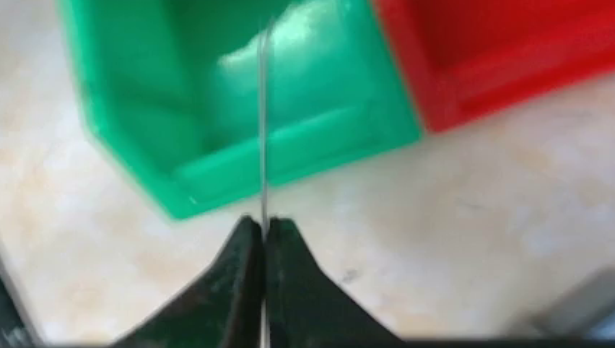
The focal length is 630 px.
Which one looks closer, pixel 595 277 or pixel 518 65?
pixel 518 65

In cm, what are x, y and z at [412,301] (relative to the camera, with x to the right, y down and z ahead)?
(4.6, 5.6, 28.4)

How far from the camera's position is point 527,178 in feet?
0.890

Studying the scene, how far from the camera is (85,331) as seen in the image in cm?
33.0

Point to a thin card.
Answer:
(264, 123)

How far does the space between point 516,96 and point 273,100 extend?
4.53 inches

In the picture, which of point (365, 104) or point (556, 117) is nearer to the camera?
point (365, 104)

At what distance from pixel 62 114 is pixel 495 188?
0.756 feet

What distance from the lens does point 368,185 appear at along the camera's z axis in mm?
291

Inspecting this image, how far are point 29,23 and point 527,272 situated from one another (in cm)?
29.4

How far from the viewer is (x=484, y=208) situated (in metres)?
0.276

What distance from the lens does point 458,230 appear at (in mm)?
279

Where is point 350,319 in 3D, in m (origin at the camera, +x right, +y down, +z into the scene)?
(0.006, 0.020, 0.086)

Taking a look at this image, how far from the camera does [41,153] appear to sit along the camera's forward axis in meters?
0.343

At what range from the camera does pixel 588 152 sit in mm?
265

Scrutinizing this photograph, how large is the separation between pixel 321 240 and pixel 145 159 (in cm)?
9.1

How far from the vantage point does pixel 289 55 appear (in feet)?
0.989

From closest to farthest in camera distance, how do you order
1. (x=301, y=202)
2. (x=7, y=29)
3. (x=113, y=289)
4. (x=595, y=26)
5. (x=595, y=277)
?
(x=595, y=26), (x=595, y=277), (x=301, y=202), (x=113, y=289), (x=7, y=29)
